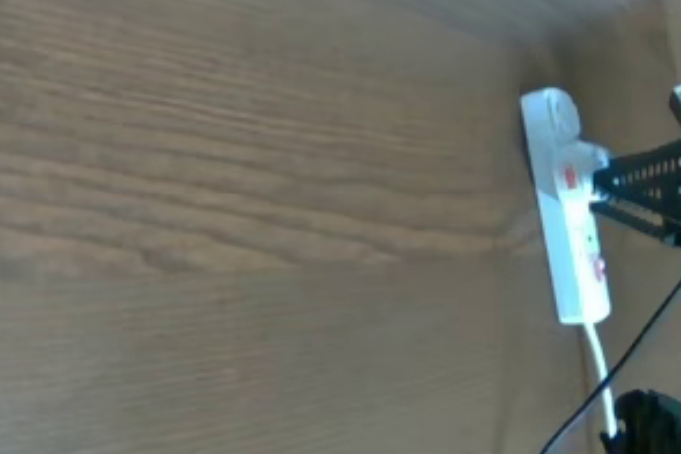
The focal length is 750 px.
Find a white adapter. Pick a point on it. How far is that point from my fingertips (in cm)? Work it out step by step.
Where the fingertips would meet: at (268, 432), depth ≈ 9.5 cm
White adapter: at (571, 157), depth ≈ 63.7 cm
Ahead = object depth − fingertip depth = 63.7 − 9.5 = 54.2 cm
Right of the fingertips ≈ 25.2 cm
Down from the fingertips ≈ -4.2 cm
Total distance = √(ahead² + right² + down²) = √(54.2² + 25.2² + (-4.2)²) = 59.9 cm
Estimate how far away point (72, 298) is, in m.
0.344
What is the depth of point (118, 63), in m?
0.389
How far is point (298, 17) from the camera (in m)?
0.496
